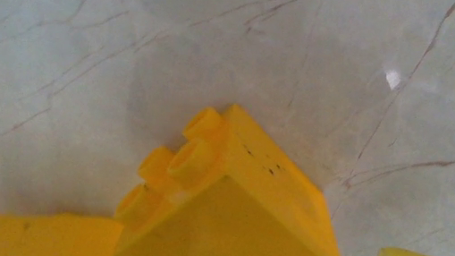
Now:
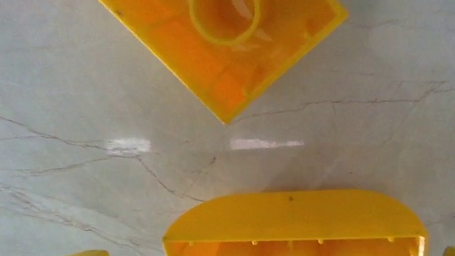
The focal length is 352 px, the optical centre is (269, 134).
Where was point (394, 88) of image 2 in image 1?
[12, 108]
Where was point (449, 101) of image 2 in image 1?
[65, 97]
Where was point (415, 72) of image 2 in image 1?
[13, 87]
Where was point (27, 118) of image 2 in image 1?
out of view
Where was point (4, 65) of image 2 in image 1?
out of view
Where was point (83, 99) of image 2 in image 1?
out of view
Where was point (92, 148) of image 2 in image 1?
out of view
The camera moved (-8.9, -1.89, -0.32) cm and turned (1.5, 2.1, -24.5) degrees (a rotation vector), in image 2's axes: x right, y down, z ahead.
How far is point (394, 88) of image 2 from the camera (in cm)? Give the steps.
In image 1: (12, 108)
Lens distortion: small
With the camera's turn undone = (12, 108) rotated by (-1.5, -2.1, 24.5) degrees = (27, 7)
Parallax in x = 27 − 394 = -367 px
Pixels from centre = 27 − 269 = -242 px
Depth = (focal length × move right − pixels from centre × move ahead) / parallax = (352 × (-8.9) − (-242) × (-0.32)) / (-367) = (-3132.8 − 77.44) / (-367) = -3210.24 / (-367) = 8.7 cm
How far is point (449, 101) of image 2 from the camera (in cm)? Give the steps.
In image 1: (65, 97)
Lens distortion: small
With the camera's turn undone = (65, 97) rotated by (-1.5, -2.1, 24.5) degrees = (82, 20)
Parallax in x = 82 − 449 = -367 px
Pixels from centre = 82 − 269 = -187 px
Depth = (focal length × move right − pixels from centre × move ahead) / parallax = (352 × (-8.9) − (-187) × (-0.32)) / (-367) = (-3132.8 − 59.84) / (-367) = -3192.64 / (-367) = 8.7 cm
